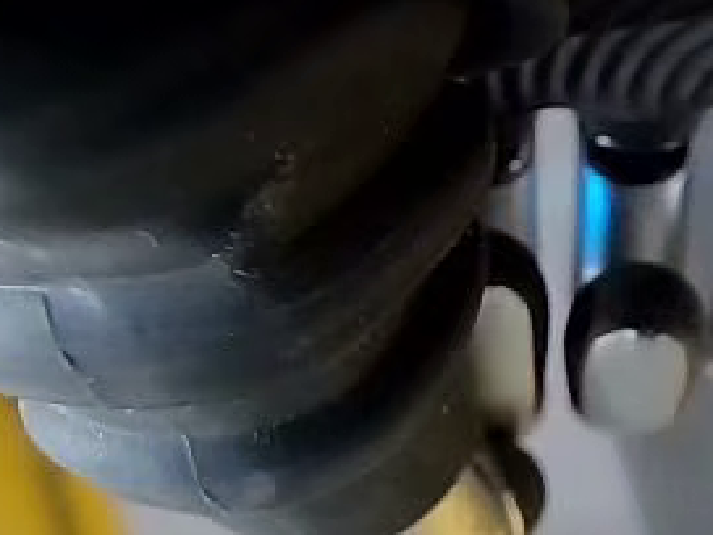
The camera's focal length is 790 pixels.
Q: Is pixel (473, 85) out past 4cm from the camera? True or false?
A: True
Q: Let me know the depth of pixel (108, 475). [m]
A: 0.084
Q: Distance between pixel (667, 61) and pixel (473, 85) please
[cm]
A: 2.5
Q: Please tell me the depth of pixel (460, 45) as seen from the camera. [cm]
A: 6.9
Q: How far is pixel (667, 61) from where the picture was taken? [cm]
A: 8.7
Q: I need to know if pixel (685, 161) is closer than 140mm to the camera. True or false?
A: True
